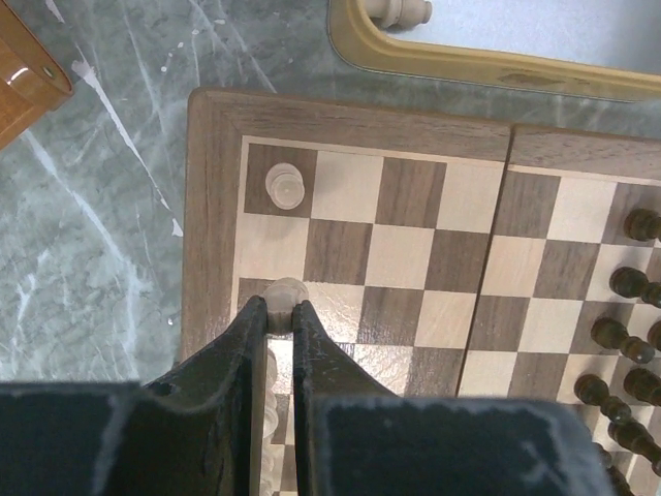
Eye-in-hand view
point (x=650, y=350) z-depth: 22.0 centimetres
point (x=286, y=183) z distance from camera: 18.0 centimetres
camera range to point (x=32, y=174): 20.3 centimetres
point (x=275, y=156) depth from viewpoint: 19.5 centimetres
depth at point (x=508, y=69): 18.5 centimetres
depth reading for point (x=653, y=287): 21.7 centimetres
